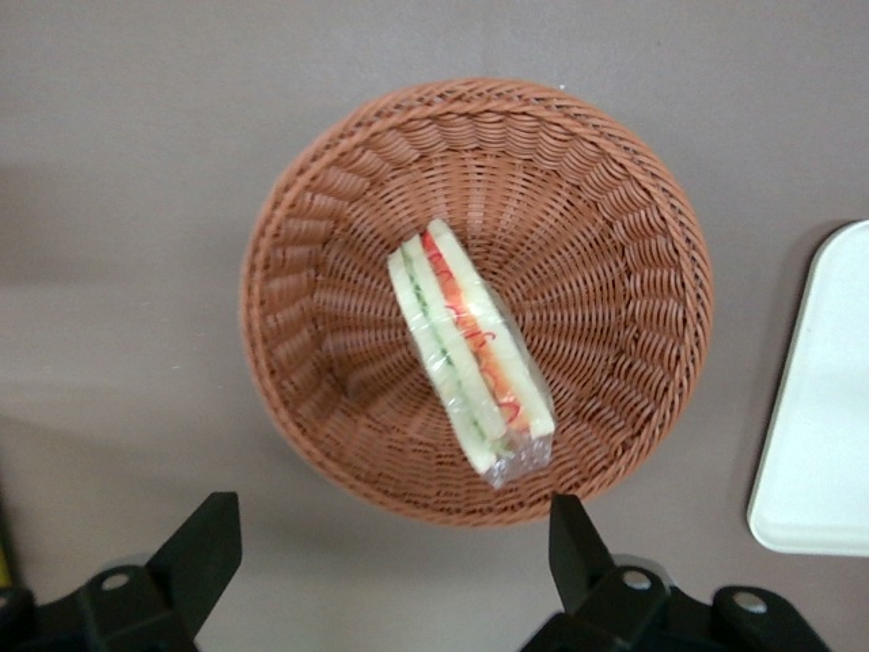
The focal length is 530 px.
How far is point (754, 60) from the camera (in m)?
0.32
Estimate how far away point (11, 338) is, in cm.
40.5
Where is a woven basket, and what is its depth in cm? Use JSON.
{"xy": [572, 218], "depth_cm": 34.3}
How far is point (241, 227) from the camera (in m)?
0.37
